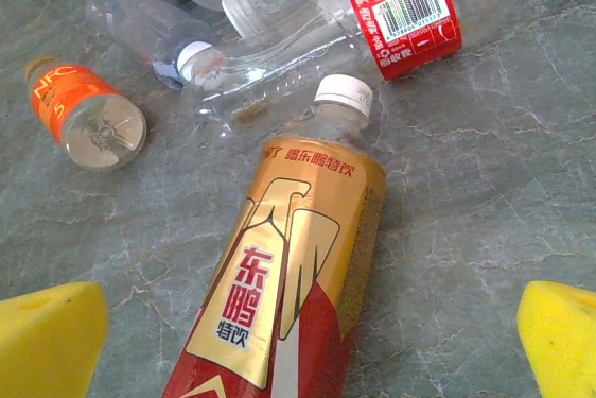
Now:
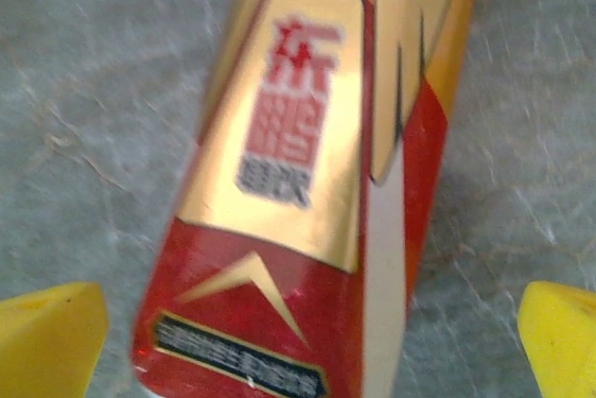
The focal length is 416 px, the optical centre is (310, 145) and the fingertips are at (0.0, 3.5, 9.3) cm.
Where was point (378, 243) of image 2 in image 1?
[279, 373]
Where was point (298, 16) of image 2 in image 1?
[254, 246]
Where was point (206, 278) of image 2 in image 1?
[193, 387]
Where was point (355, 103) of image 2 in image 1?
[275, 295]
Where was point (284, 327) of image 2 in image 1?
out of view
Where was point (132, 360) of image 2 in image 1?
out of view
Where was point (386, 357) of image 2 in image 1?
out of view
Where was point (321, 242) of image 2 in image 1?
[249, 370]
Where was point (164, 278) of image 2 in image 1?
[173, 386]
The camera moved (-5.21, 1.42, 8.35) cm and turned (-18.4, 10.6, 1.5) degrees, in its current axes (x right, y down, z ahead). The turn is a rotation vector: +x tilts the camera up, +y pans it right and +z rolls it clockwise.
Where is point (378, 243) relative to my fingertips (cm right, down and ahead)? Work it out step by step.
Same point in image 1: (279, 373)
Lens distortion: small
With the camera's turn undone = (279, 373) rotated by (18.4, -10.6, -1.5) degrees = (211, 226)
Disparity in x = 211 - 378 = -167 px
Pixels from centre = 211 - 310 = -99 px
Depth = (focal length * move right - pixels from centre * move ahead) / disparity = (416 * (-5.21) - (-99) * 8.35) / (-167) = (-2167.36 - (-826.65)) / (-167) = -1340.71 / (-167) = 8.0 cm
Right of the camera = (x - centre x) * depth / focal length = (378 - 310) * 8.0 / 416 = 1.3 cm
Down from the camera = (y - centre y) * depth / focal length = (243 - 145) * 8.0 / 416 = 1.9 cm
From the fingertips = (right, down, depth) - fingertips = (1.3, 1.9, 8.0) - (0.0, 3.5, 9.3) = (1.3, -1.6, -1.3) cm
Is that point where the fingertips would close? no
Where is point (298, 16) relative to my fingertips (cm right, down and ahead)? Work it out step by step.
Same point in image 1: (254, 246)
Lens distortion: small
With the camera's turn undone = (254, 246) rotated by (18.4, -10.6, -1.5) degrees = (176, 114)
Disparity in x = 176 - 298 = -122 px
Pixels from centre = 176 - 310 = -134 px
Depth = (focal length * move right - pixels from centre * move ahead) / disparity = (416 * (-5.21) - (-134) * 8.35) / (-122) = (-2167.36 - (-1118.9)) / (-122) = -1048.46 / (-122) = 8.6 cm
Right of the camera = (x - centre x) * depth / focal length = (298 - 310) * 8.6 / 416 = -0.2 cm
Down from the camera = (y - centre y) * depth / focal length = (16 - 145) * 8.6 / 416 = -2.7 cm
From the fingertips = (right, down, depth) - fingertips = (-0.2, -2.7, 8.6) - (0.0, 3.5, 9.3) = (-0.2, -6.2, -0.7) cm
Is that point where the fingertips would close? no
